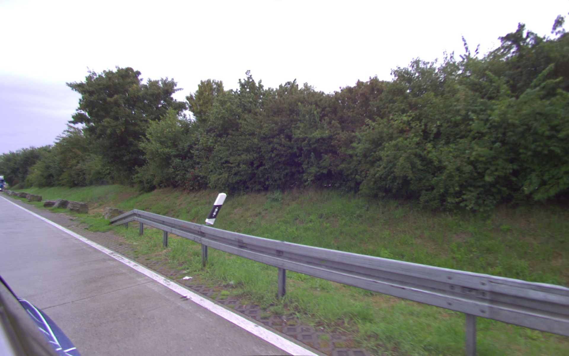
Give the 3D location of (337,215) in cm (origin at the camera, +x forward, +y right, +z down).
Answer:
(749, 145, 94)

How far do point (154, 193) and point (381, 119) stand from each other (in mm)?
14580

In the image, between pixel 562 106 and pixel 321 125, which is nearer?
pixel 562 106

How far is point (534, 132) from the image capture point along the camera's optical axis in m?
5.12

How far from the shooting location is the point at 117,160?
69.1 feet

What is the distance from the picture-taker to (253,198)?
34.4 feet

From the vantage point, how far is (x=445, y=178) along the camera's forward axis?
5.83 meters

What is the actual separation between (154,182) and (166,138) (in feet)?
8.85

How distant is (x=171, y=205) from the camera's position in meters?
13.9

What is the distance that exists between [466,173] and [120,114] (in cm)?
1956

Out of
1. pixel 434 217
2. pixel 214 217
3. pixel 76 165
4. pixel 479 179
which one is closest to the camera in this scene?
pixel 479 179

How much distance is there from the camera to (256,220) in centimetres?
882

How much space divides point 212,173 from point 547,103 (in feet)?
34.5

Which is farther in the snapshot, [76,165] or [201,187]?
[76,165]

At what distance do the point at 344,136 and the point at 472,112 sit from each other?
9.35 ft

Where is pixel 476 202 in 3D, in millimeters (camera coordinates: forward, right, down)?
(5446, 3613, 447)

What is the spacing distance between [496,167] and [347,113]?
4085mm

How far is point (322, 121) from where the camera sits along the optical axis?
31.9 feet

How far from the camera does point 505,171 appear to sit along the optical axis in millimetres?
5256

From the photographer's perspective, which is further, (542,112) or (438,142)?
(438,142)

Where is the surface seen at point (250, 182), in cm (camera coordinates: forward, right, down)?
(1134, -113, 21)

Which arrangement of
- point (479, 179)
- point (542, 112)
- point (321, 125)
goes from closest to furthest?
point (542, 112), point (479, 179), point (321, 125)

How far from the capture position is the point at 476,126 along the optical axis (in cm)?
575
